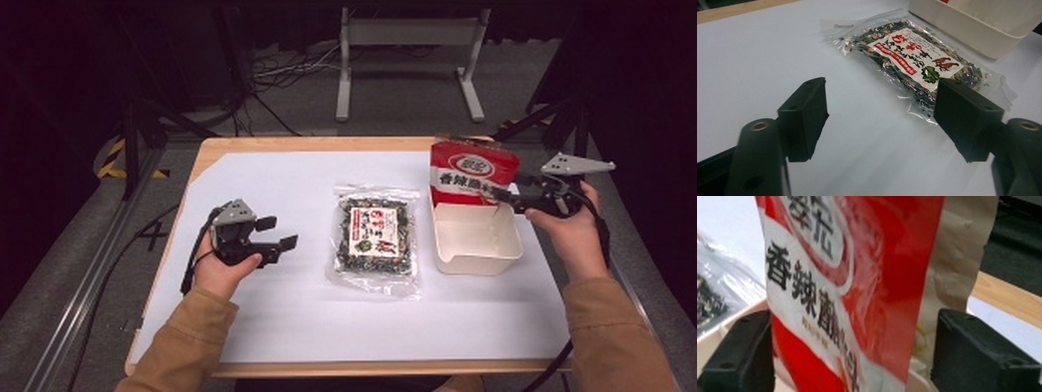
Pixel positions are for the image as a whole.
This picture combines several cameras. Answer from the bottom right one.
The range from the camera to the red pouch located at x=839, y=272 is 125 millimeters.
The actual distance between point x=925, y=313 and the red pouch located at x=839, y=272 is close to 59 millimeters.
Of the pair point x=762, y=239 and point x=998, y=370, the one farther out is point x=762, y=239.
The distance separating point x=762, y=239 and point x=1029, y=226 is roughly 1837 millimeters.
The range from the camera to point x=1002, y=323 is 335 millimeters.
